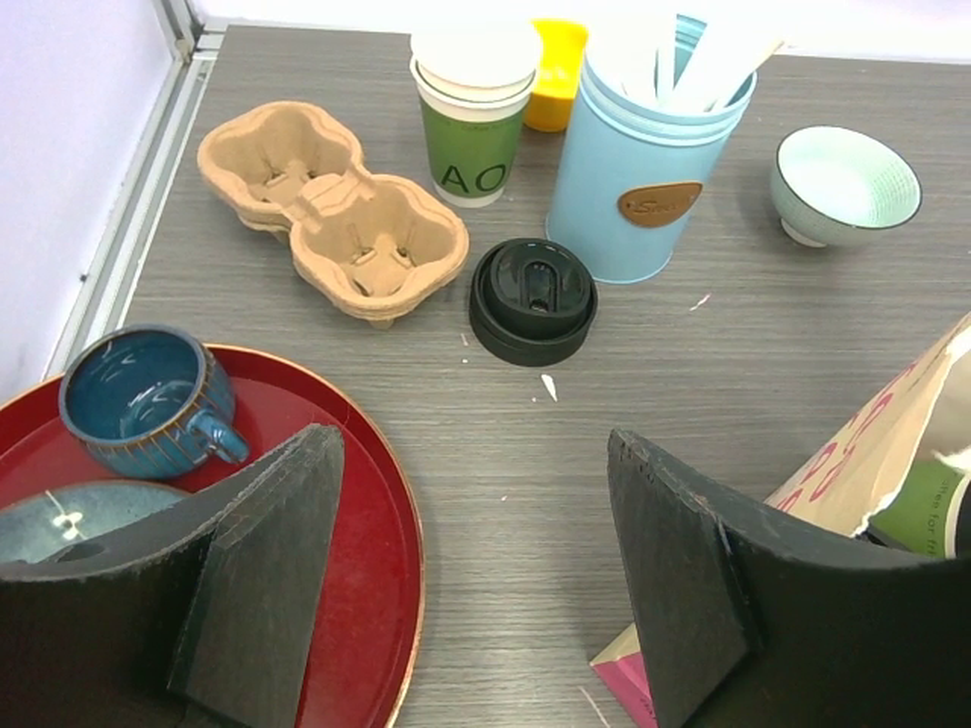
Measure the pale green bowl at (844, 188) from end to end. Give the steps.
Real span ≈ 11.4 cm
Endpoints: (771, 186), (920, 186)
Apparent span = 920 − 771 = 149 px
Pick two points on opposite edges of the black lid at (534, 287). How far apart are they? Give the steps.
Real span ≈ 8.9 cm
Endpoints: (525, 364), (541, 239)
Apparent span = √((541 − 525)² + (364 − 239)²) = 126 px
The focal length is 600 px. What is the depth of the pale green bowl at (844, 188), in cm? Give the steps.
Distance = focal length × real span ÷ apparent span = 600 × 11.4 ÷ 149 = 45.9 cm
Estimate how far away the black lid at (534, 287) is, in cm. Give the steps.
Distance = focal length × real span ÷ apparent span = 600 × 8.9 ÷ 126 = 42.4 cm
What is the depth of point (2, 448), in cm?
35.9
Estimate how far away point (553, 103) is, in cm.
49.1
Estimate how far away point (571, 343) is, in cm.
40.9
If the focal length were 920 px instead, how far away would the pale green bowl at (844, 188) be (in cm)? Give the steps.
Distance = focal length × real span ÷ apparent span = 920 × 11.4 ÷ 149 = 70.4 cm
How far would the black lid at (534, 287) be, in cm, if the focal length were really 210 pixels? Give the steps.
Distance = focal length × real span ÷ apparent span = 210 × 8.9 ÷ 126 = 14.8 cm
